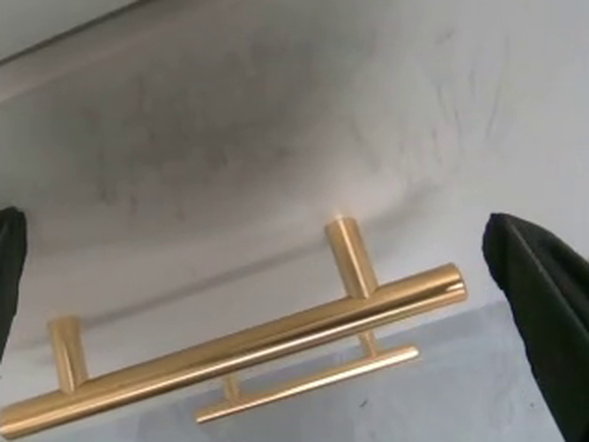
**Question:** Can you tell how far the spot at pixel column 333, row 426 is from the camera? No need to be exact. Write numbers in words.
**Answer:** Sixty-one centimetres.

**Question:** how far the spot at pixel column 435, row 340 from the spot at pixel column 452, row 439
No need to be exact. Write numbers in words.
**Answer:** Nine centimetres.

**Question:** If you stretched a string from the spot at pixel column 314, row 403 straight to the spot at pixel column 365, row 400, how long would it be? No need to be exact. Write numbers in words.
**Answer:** Five centimetres.

